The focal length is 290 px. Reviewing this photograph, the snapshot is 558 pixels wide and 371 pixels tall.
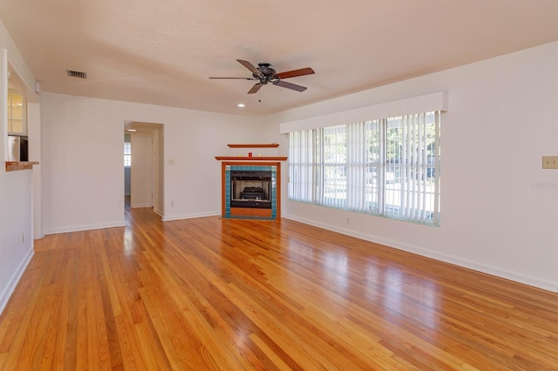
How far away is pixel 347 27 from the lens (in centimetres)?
262

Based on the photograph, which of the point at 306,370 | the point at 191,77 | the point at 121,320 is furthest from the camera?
the point at 191,77

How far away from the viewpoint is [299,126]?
593 cm

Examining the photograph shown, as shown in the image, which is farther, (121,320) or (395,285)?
(395,285)

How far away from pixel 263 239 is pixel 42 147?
13.5 ft

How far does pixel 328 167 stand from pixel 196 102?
2.95 metres

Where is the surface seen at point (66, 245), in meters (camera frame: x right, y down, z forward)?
(-3.19, 0.89, 4.31)

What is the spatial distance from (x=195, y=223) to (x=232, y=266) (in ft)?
8.86

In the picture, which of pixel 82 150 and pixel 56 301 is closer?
pixel 56 301

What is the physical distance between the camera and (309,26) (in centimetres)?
260

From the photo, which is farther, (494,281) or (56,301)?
(494,281)

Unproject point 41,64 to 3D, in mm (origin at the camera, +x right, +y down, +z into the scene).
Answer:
(-2956, -1508, 3567)

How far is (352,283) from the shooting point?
9.64 feet

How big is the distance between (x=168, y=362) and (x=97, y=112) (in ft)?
17.0

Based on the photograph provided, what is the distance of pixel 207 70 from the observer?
3.76 metres

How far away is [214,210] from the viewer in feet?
22.6

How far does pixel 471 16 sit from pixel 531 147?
1583 mm

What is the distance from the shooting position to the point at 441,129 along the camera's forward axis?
3751mm

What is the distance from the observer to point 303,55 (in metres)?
3.24

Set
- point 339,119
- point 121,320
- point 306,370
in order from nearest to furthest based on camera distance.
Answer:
point 306,370 < point 121,320 < point 339,119

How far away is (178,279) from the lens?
301cm

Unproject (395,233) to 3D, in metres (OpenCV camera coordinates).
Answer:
(1.73, 0.72, 4.27)

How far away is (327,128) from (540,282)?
12.3 feet
